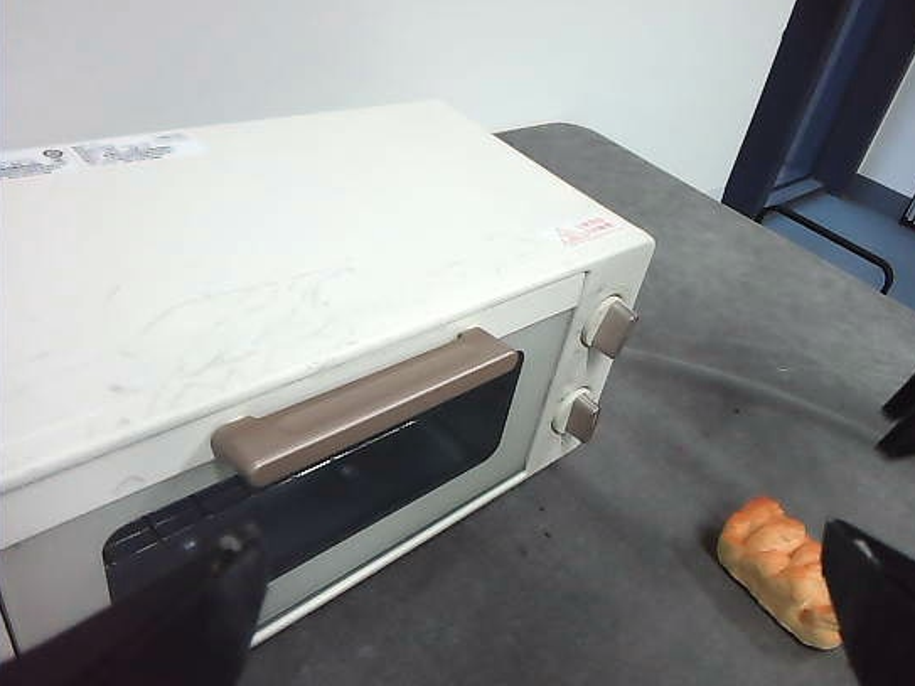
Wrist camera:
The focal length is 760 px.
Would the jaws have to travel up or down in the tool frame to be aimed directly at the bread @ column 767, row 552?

Down

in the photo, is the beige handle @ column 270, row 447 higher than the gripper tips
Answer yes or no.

Yes

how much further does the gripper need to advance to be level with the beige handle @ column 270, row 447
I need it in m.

0.144 m

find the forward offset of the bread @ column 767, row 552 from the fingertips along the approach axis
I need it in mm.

332 mm

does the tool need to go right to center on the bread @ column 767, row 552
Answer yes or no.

Yes

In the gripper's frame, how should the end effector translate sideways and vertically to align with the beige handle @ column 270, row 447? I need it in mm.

101 mm left, then 55 mm down

